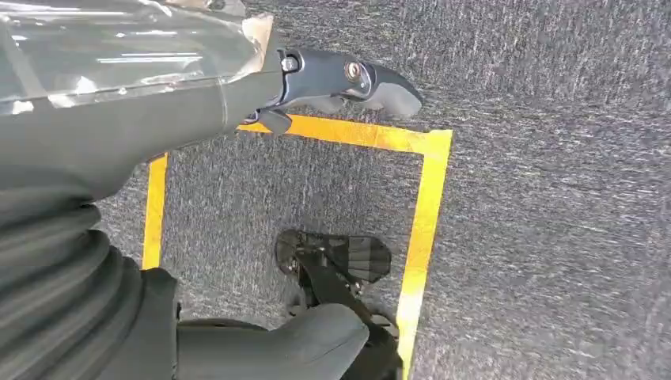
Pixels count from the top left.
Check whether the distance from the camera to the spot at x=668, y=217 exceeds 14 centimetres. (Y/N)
Y
